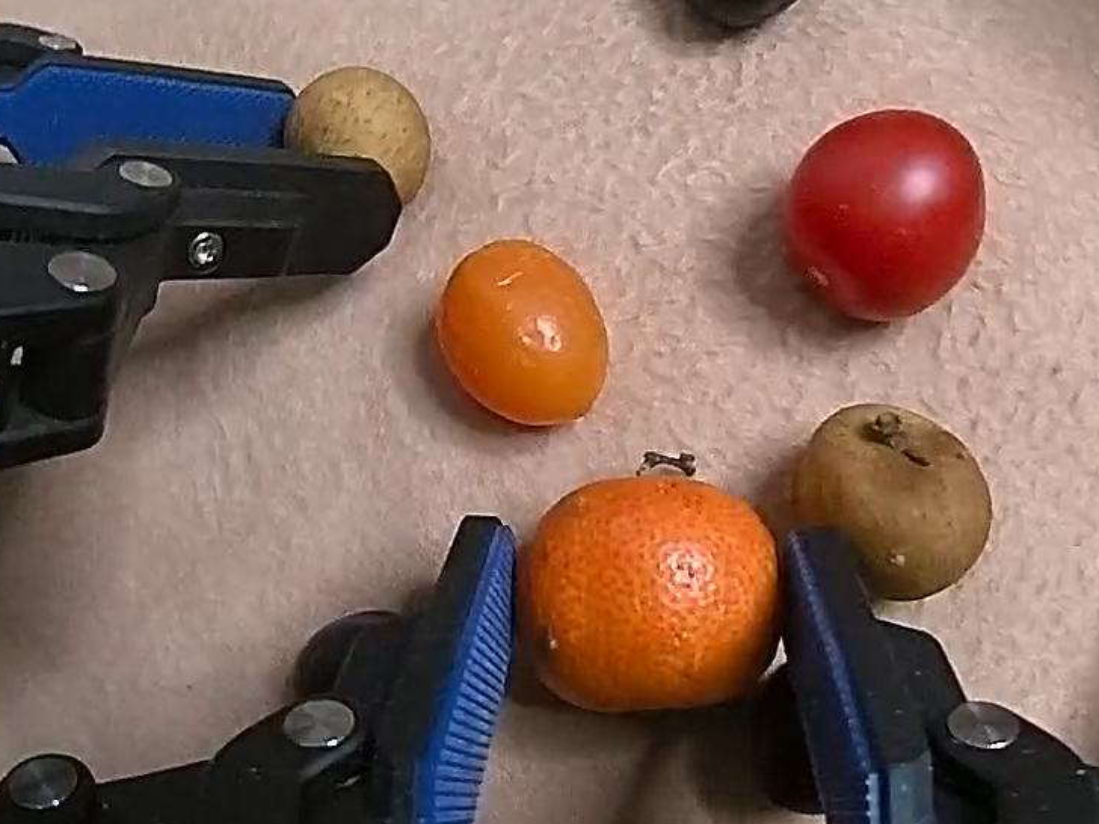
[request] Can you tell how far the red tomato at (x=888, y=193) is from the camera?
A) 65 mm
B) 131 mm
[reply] B) 131 mm
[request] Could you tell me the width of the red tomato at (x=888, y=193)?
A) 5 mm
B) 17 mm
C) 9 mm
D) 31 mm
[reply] D) 31 mm
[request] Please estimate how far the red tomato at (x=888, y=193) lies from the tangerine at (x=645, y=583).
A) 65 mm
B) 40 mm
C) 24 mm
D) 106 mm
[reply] A) 65 mm
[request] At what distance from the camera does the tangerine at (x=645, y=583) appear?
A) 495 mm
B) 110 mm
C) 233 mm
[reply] B) 110 mm
